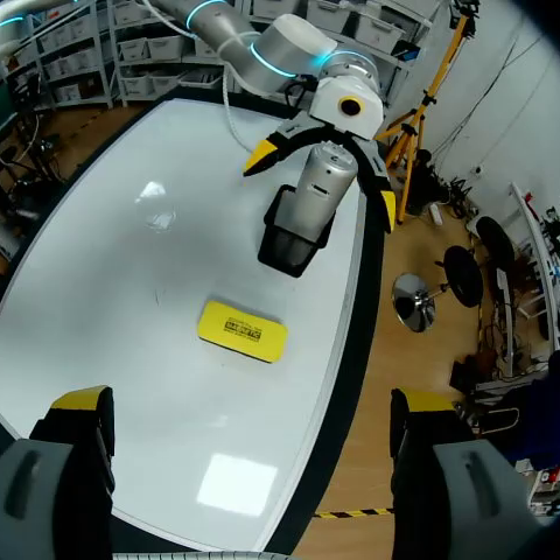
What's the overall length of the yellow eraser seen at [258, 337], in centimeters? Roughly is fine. Approximately 11 cm.
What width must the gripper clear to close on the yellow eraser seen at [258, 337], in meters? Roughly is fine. Around 0.05 m, I'd say.
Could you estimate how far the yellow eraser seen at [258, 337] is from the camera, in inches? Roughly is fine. 12 in or so.
